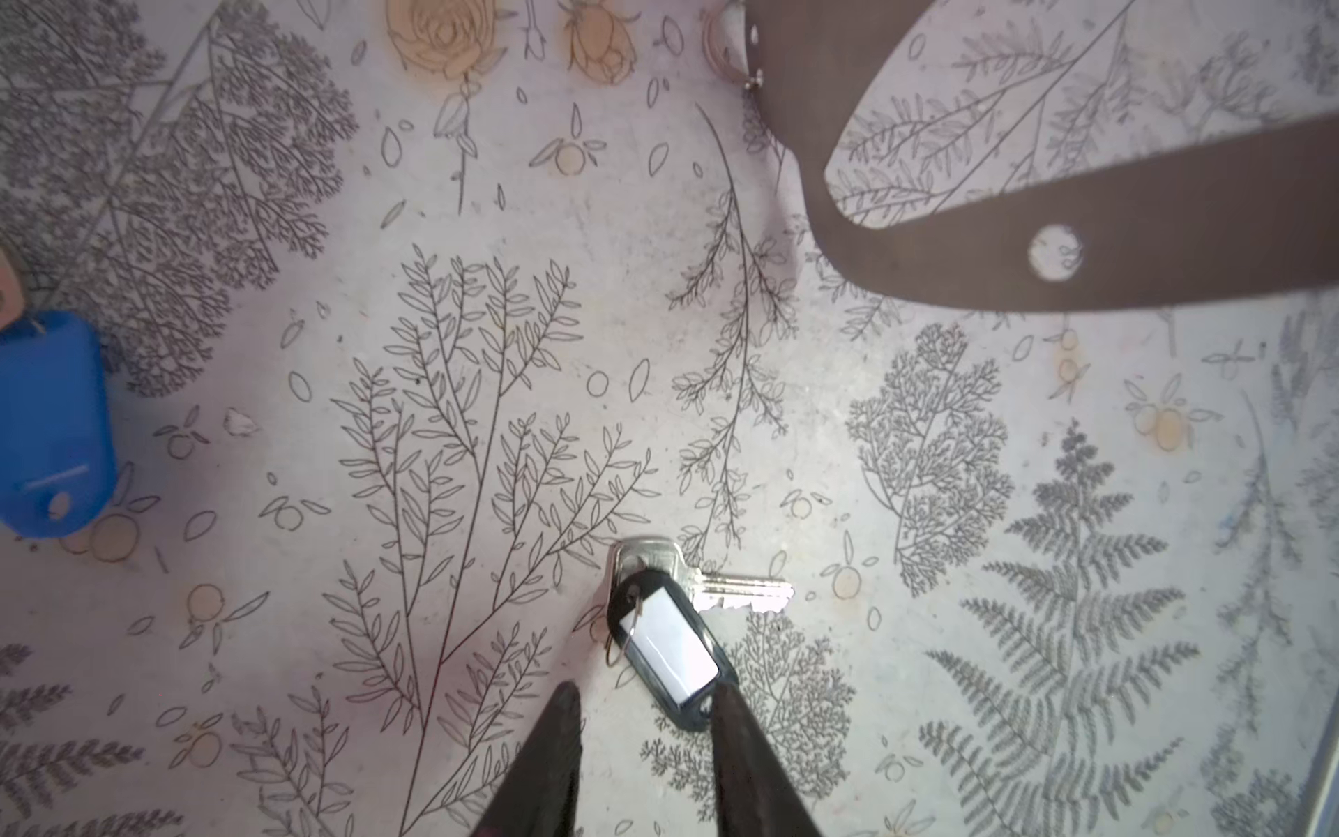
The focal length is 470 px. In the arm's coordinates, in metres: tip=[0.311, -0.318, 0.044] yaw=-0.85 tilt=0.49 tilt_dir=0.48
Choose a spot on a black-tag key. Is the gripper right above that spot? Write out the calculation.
Black-tag key: at (670, 646)
Going straight down, the gripper lands at: (631, 643)
Offset right in the picture ≈ 0.011 m
Offset up in the picture ≈ -0.001 m
Picture right, in the arm's axes = (cos(yaw), sin(yaw)) = (cos(-0.85), sin(-0.85)) = (0.660, -0.751)
Picture up, in the arm's axes = (-sin(yaw), cos(yaw)) = (0.751, 0.660)
Move = offset right · picture right + offset up · picture up = 0.011 · (0.660, -0.751) + (-0.001) · (0.751, 0.660) = (0.007, -0.009) m
Target = tip + move = (0.311, -0.318) + (0.007, -0.009) = (0.318, -0.327) m
Length of the move = √(0.007² + (-0.009)²) = 0.011 m
Lined up (within 0.02 m)? 0.011 < 0.02, so yes
